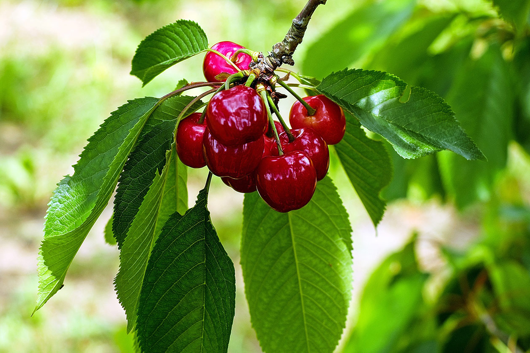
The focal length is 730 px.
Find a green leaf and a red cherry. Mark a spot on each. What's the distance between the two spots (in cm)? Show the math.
Green leaf: pixel (86, 193), depth ≈ 28.6 cm
Red cherry: pixel (286, 180), depth ≈ 28.4 cm
Offset across the image ≈ 7.8 cm
Depth offset = 28.6 - 28.4 = 0.2 cm
Straight-line distance = √(offset across the image² + depth offset²) = √(7.8² + 0.2²) = 7.8 cm
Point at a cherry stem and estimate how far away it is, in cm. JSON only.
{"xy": [271, 120], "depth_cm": 30.2}
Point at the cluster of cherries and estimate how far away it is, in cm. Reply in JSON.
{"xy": [258, 142], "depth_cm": 29.2}
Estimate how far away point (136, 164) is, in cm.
29.0
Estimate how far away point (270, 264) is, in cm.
34.2
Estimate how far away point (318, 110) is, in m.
0.31
